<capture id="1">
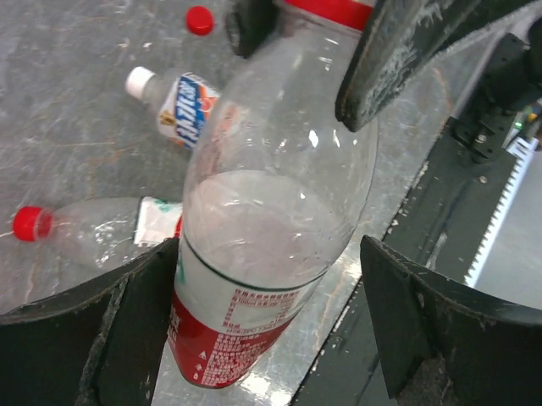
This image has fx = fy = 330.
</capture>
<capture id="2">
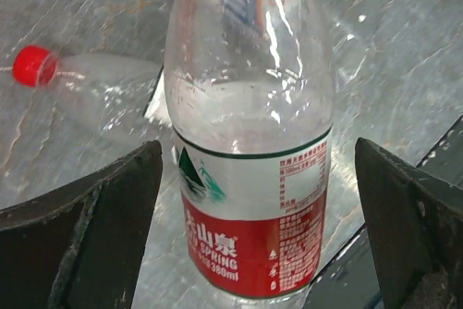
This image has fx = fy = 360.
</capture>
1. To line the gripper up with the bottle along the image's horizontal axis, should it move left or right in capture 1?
Left
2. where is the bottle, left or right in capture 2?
Left
